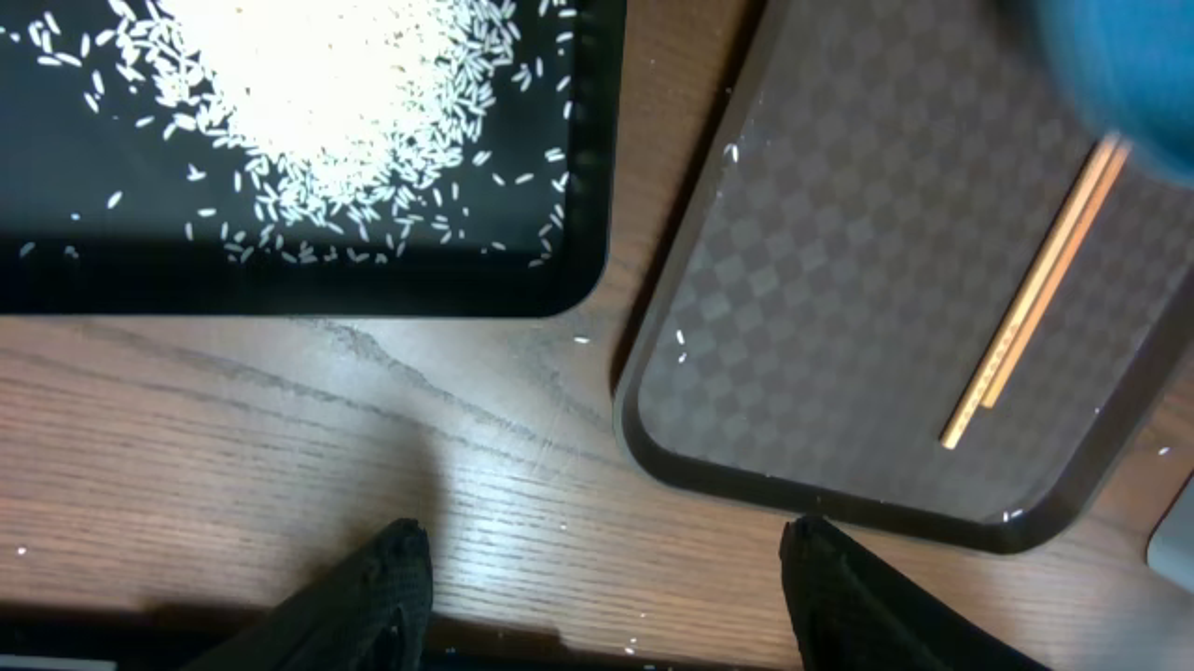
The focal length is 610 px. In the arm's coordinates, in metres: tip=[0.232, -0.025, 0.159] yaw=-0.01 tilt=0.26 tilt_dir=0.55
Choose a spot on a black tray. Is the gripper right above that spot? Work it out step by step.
Black tray: pixel (81, 157)
Where the gripper would land: (517, 311)
Offset right in the picture: about -0.145 m
Offset up in the picture: about 0.054 m
Picture right, in the arm's axes = (cos(yaw), sin(yaw)) = (cos(-0.01), sin(-0.01)) = (1.000, -0.010)
Picture up, in the arm's axes = (-sin(yaw), cos(yaw)) = (0.010, 1.000)
Move = offset right * picture right + offset up * picture up = -0.145 * (1.000, -0.010) + 0.054 * (0.010, 1.000) = (-0.144, 0.055) m
Target = tip + move = (0.232, -0.025) + (-0.144, 0.055) = (0.088, 0.030) m
Length of the move = sqrt((-0.144)^2 + 0.055^2) = 0.154 m
Lined up (within 0.02 m)? 0.154 >= 0.02, so no
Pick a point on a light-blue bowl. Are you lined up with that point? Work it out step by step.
Light-blue bowl: pixel (1116, 43)
Where the gripper would land: (517, 311)
Offset right in the picture: about 0.248 m
Offset up in the picture: about 0.100 m
Picture right, in the arm's axes = (cos(yaw), sin(yaw)) = (cos(-0.01), sin(-0.01)) = (1.000, -0.010)
Picture up, in the arm's axes = (-sin(yaw), cos(yaw)) = (0.010, 1.000)
Move = offset right * picture right + offset up * picture up = 0.248 * (1.000, -0.010) + 0.100 * (0.010, 1.000) = (0.249, 0.098) m
Target = tip + move = (0.232, -0.025) + (0.249, 0.098) = (0.481, 0.073) m
Length of the move = sqrt(0.249^2 + 0.098^2) = 0.268 m
Lined up (within 0.02 m)? 0.268 >= 0.02, so no
